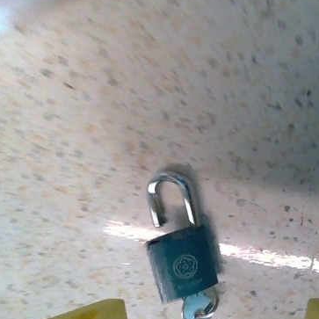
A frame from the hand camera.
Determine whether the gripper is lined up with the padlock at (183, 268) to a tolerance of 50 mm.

Yes.

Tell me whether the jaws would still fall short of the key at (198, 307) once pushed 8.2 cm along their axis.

No.

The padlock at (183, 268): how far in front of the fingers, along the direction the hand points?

4.0 cm.

